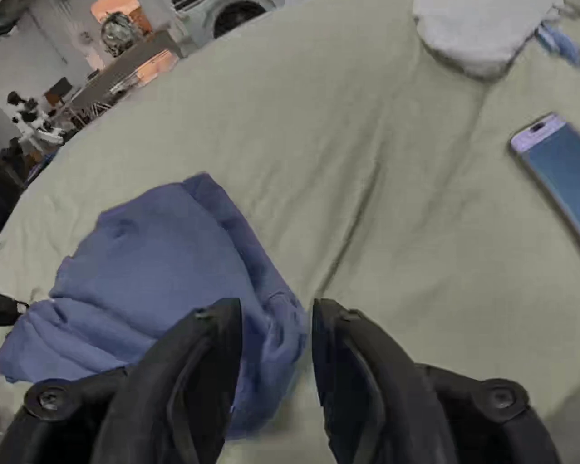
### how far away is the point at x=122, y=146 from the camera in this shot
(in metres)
~0.444 metres

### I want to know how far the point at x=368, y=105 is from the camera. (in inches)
~8.8 inches

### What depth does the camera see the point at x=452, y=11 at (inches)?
~9.4 inches

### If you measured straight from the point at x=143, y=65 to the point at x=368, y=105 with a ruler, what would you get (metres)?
~1.438 metres

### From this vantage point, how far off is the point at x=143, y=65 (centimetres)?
~105.0 centimetres

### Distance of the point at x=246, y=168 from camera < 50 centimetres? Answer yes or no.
yes

